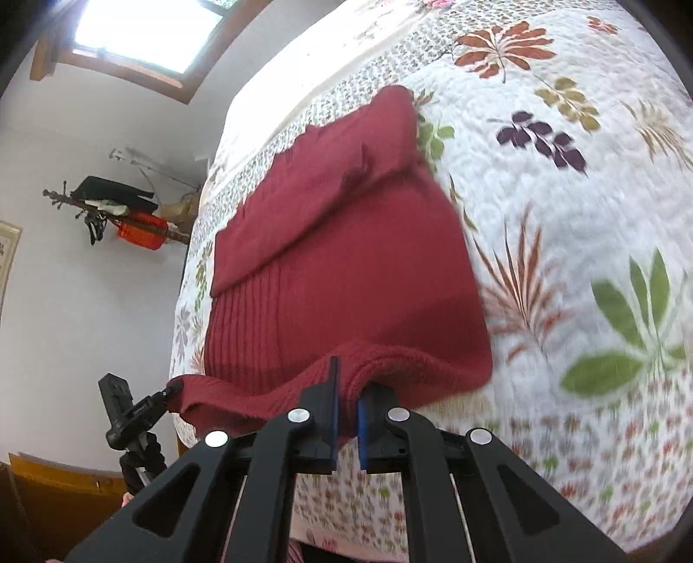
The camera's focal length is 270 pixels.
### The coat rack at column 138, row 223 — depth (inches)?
64.3 inches

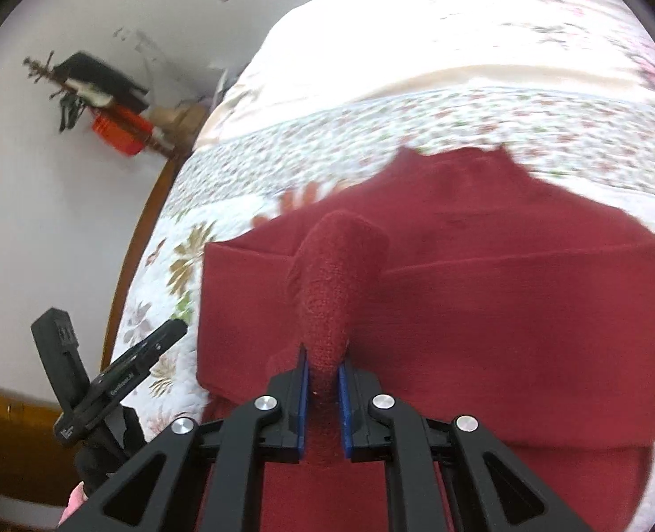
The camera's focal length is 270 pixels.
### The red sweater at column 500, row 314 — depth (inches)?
6.8 inches

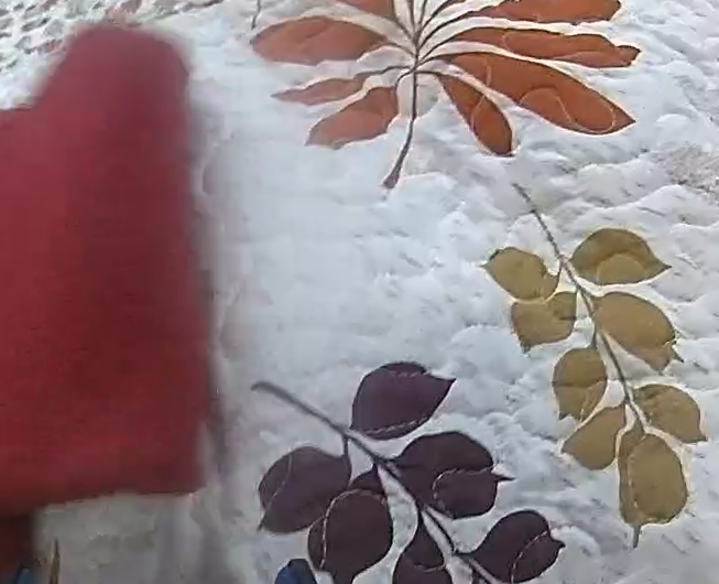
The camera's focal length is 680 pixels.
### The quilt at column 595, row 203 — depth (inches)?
8.4 inches

